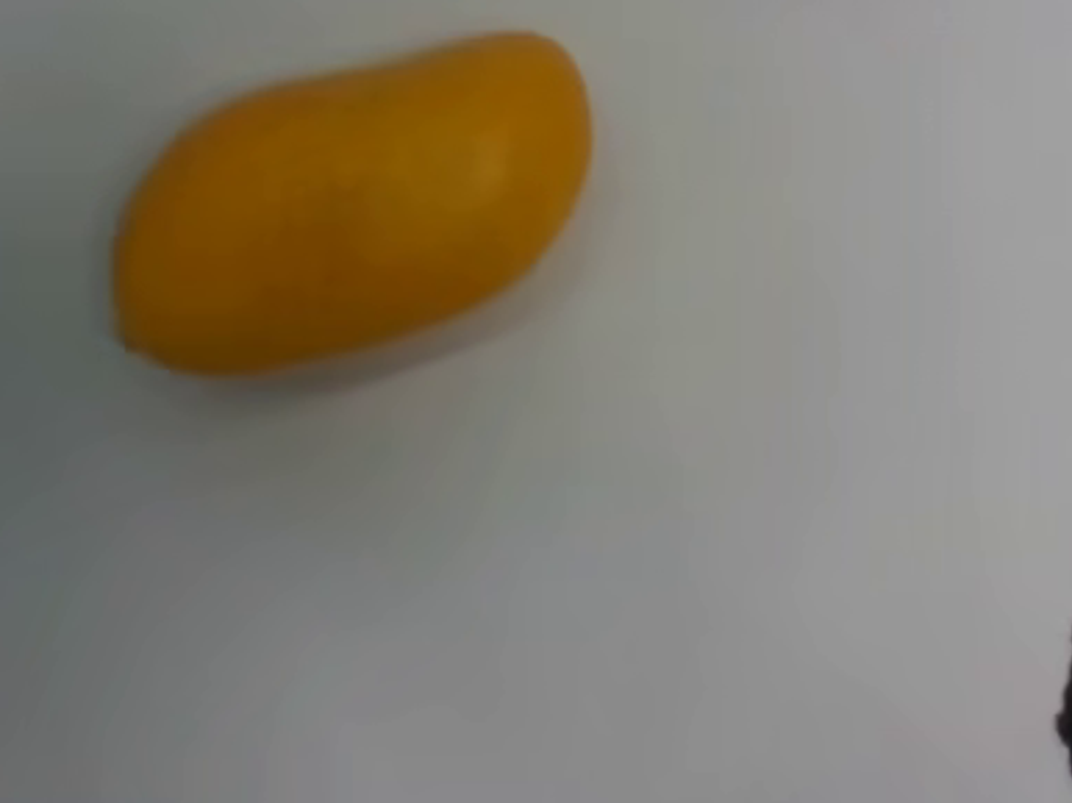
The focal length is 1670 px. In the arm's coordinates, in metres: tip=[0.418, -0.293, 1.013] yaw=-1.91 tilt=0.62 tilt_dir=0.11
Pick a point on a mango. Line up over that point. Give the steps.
Mango: pixel (354, 198)
Spot straight below the gripper: (720, 517)
Error right in the image ≈ -0.070 m
Error up in the image ≈ 0.069 m
Image right, in the arm's axes = (cos(yaw), sin(yaw)) = (cos(-1.91), sin(-1.91)) = (-0.333, -0.943)
Image up, in the arm's axes = (-sin(yaw), cos(yaw)) = (0.943, -0.333)
Move = error right · image right + error up · image up = -0.070 · (-0.333, -0.943) + 0.069 · (0.943, -0.333) = (0.088, 0.043) m
New position = tip + move = (0.418, -0.293) + (0.088, 0.043) = (0.506, -0.250) m
Distance to move = √(0.088² + 0.043²) = 0.098 m
Lined up before the move (within 0.02 m)? 0.098 ≥ 0.02, so no
